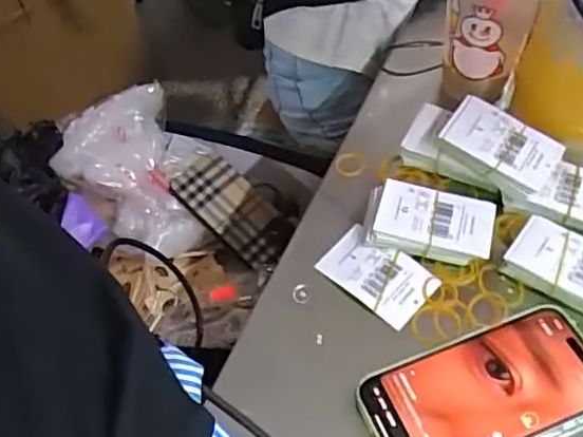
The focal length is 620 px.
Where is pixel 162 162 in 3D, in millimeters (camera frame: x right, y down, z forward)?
(-146, -64, 700)

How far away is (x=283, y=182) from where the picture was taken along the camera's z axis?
763 mm

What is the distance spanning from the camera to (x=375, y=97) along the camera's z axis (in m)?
0.576

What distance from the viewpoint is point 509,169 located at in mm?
458

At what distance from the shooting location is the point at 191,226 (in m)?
0.677

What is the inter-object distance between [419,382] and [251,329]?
118 mm

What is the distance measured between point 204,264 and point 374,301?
28.0 centimetres

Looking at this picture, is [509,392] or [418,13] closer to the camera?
[509,392]

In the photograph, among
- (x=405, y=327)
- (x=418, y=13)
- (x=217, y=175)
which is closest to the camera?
(x=405, y=327)

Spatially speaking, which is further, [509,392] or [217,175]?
[217,175]

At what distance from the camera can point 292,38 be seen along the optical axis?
687 mm

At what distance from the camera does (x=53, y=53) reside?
1.397 meters

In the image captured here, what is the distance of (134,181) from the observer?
679 millimetres

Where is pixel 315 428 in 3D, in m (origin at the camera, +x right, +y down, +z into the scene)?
(0.015, 0.132, 0.394)

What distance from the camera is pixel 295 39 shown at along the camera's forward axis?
68.6cm

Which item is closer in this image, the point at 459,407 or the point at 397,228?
the point at 459,407

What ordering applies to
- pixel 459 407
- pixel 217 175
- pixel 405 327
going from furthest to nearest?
pixel 217 175
pixel 405 327
pixel 459 407

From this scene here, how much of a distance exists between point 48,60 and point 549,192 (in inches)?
49.26

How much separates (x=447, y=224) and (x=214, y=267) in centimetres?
29.9

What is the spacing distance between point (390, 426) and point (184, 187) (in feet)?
1.298

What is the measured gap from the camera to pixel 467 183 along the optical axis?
490 mm

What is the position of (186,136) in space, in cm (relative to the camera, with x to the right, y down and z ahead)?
(-12.8, -10.0, 76.0)

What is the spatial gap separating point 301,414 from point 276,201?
0.352 metres
